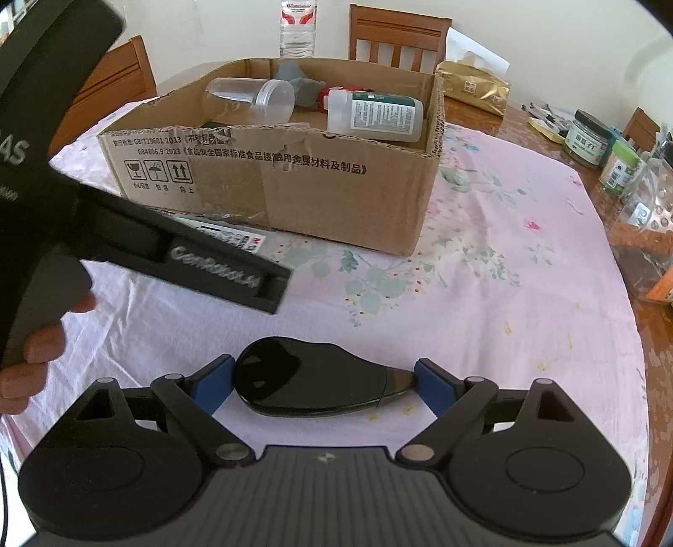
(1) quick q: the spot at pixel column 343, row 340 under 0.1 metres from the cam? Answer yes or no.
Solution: no
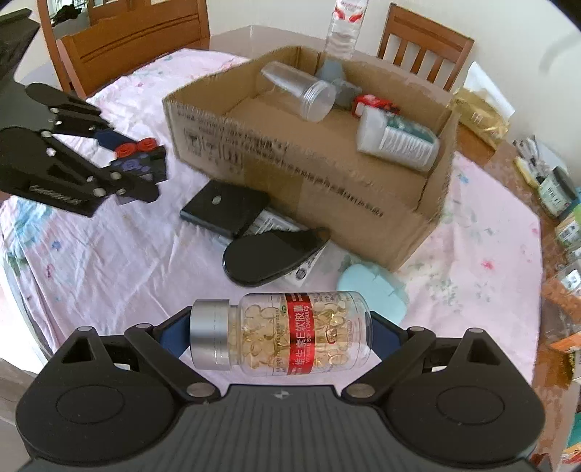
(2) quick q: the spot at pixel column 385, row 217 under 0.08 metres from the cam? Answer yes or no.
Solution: no
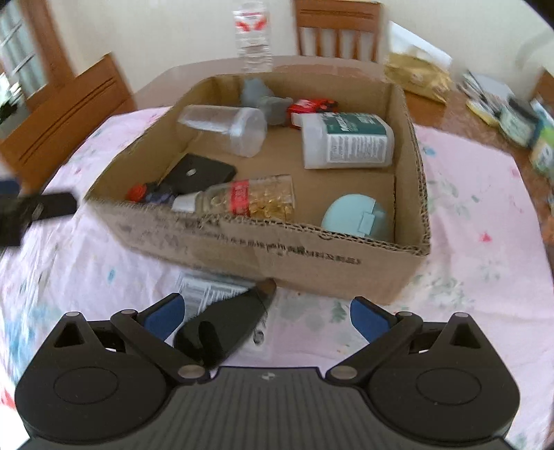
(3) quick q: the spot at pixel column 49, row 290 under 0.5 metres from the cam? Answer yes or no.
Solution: yes
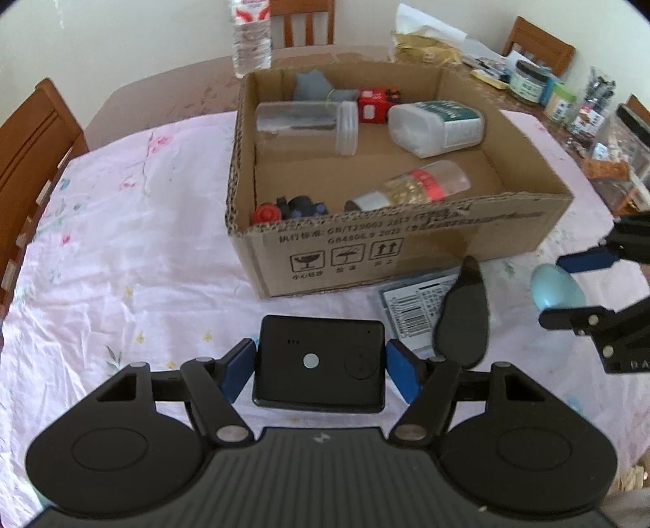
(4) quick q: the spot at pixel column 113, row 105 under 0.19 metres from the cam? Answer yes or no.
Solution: no
